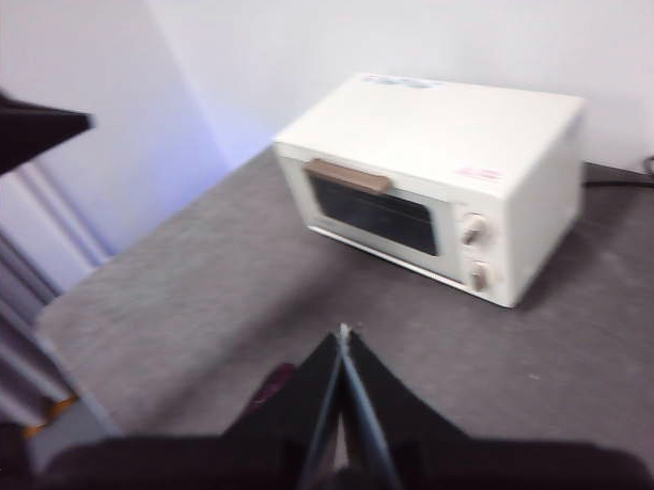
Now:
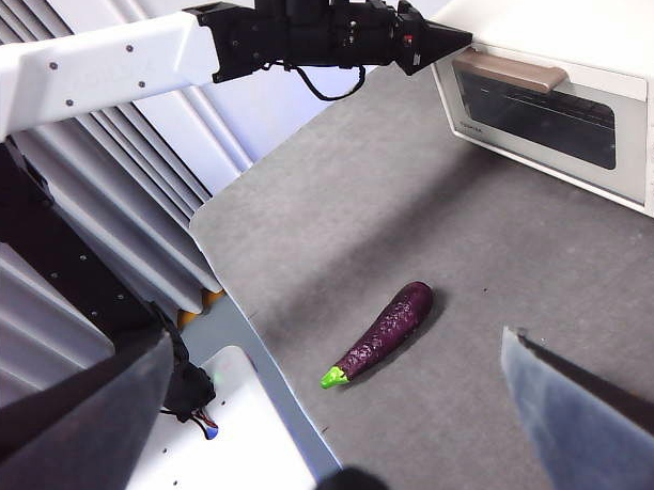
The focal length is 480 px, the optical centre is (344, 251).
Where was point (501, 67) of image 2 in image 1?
[341, 174]
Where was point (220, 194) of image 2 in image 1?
[74, 290]
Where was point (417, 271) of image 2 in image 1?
[285, 354]
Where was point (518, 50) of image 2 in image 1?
[355, 162]
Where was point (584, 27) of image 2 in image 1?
[402, 146]
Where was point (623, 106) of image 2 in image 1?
[435, 206]
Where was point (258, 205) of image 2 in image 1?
[117, 300]
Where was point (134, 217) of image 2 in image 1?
out of view
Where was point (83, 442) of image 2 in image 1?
on the gripper
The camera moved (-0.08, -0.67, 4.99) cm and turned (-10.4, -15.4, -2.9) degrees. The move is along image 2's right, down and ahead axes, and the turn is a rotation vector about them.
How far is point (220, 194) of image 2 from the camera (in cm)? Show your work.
In image 1: (74, 290)
Lens distortion: small
Without the rotation = (74, 290) rotated by (10.4, 15.4, 2.9) degrees = (225, 193)
Disparity in x = 225 − 220 = 5 px, too small to triangulate
Depth by eye ≈ 93.0 cm
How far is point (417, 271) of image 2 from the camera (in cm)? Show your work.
In image 1: (285, 354)
Lens distortion: small
Without the rotation = (285, 354) rotated by (10.4, 15.4, 2.9) degrees = (412, 265)
Disparity in y = 265 − 271 = -6 px, too small to triangulate
Depth by eye ≈ 62.9 cm
